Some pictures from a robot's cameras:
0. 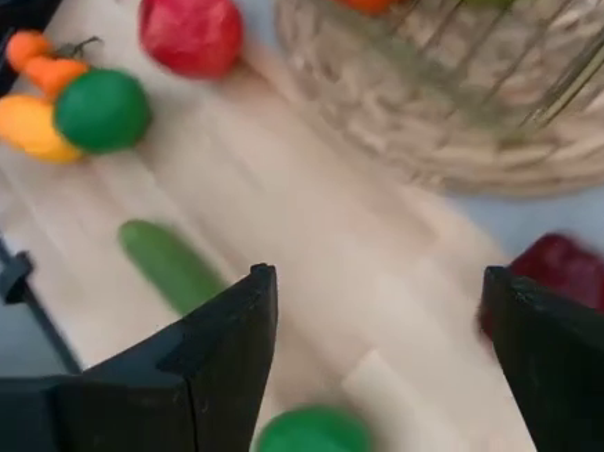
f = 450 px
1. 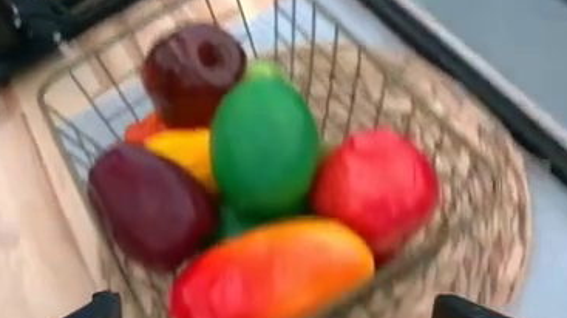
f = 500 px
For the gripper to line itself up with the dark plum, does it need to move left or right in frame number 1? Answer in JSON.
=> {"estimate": "left"}
